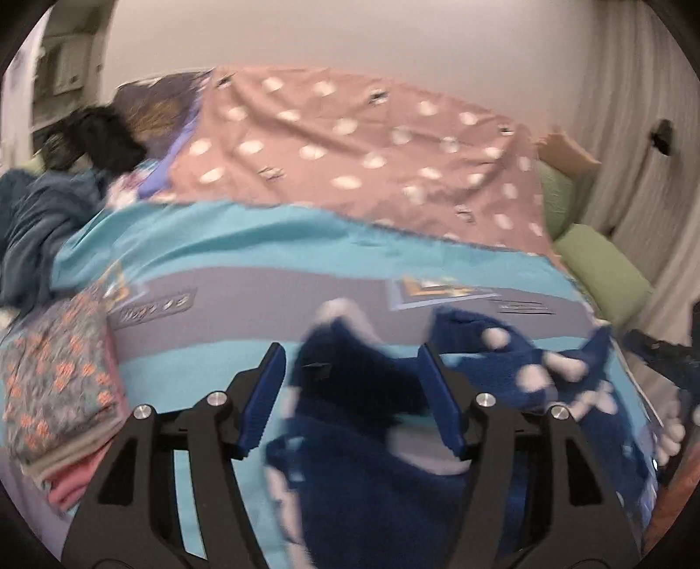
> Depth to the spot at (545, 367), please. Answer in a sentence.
The z-distance from the camera to the spot at (545, 367) is 19.3 centimeters.
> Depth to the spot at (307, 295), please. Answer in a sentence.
The z-distance from the camera to the spot at (307, 295) is 36.0 centimeters.
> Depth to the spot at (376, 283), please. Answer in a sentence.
The z-distance from the camera to the spot at (376, 283) is 41.8 centimeters.
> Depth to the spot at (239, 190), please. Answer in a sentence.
The z-distance from the camera to the spot at (239, 190) is 62.8 centimeters.
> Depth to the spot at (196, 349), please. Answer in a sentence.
The z-distance from the camera to the spot at (196, 349) is 25.6 centimeters.
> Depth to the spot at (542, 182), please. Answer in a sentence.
The z-distance from the camera to the spot at (542, 182) is 98.6 centimeters.
